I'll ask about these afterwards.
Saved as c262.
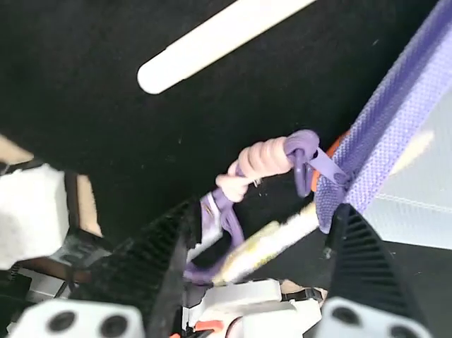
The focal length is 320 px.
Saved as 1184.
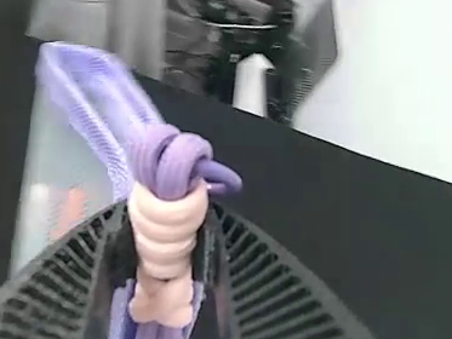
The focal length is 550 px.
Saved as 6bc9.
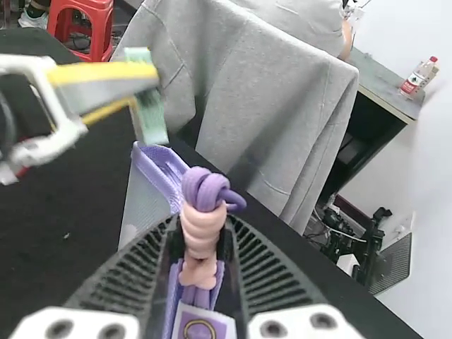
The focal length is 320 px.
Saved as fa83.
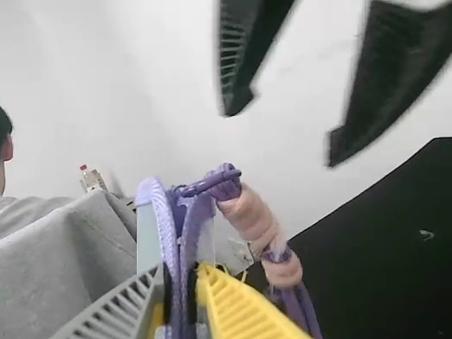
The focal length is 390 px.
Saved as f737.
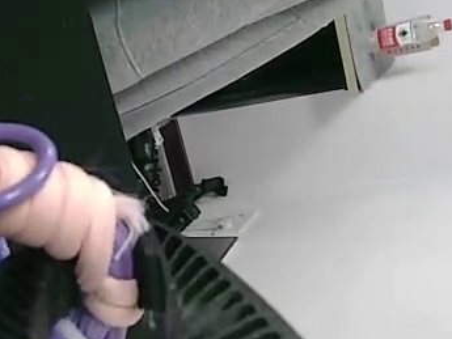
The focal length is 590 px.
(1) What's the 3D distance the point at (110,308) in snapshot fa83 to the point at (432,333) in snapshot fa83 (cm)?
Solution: 31.5 centimetres
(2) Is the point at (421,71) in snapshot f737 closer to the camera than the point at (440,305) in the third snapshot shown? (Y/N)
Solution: N
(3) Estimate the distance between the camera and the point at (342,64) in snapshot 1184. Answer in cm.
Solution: 121.8 centimetres
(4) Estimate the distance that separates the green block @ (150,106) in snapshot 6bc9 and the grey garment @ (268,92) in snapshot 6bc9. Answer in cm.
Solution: 54.1 centimetres
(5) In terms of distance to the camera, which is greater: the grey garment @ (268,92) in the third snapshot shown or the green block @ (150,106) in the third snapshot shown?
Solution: the grey garment
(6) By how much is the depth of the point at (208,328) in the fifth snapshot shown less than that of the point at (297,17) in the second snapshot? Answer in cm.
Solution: 145.4 centimetres
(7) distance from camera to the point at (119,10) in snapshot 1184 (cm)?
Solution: 73.8 centimetres
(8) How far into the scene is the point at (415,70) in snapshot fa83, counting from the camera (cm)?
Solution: 11.6 centimetres
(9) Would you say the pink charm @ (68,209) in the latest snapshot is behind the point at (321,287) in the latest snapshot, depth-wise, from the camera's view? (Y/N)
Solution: N
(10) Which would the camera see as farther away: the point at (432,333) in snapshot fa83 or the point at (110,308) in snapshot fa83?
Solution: the point at (432,333) in snapshot fa83
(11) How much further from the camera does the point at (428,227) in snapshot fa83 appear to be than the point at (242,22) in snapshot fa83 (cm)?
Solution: 31.7 centimetres
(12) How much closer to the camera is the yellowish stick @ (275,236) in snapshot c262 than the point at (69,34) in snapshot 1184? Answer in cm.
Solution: 55.0 centimetres
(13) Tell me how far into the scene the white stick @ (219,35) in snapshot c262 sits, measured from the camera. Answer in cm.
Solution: 11.1 centimetres
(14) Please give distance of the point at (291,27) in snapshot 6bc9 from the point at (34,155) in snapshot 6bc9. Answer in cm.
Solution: 72.8 centimetres
